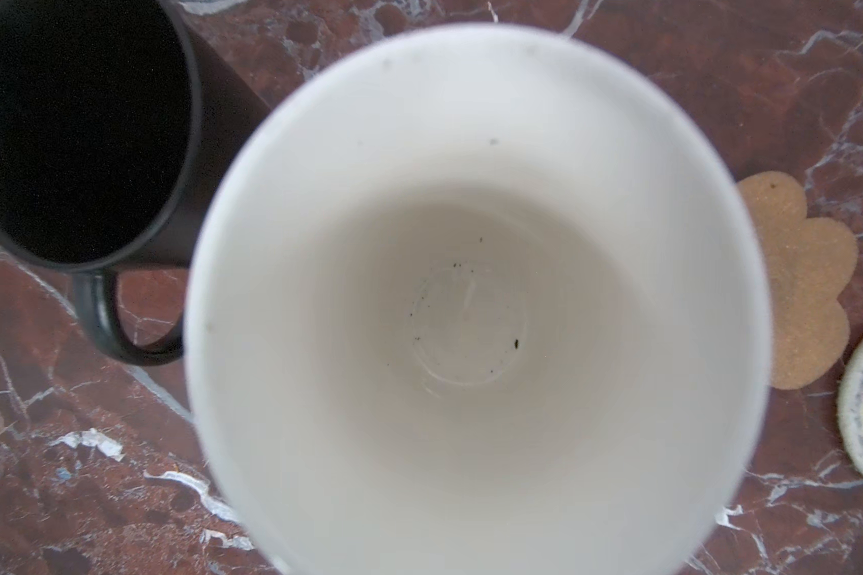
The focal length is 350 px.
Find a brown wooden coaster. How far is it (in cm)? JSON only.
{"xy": [808, 246], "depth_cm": 17.7}
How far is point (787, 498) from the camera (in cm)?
18.8
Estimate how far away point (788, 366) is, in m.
0.180
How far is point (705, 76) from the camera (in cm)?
18.5
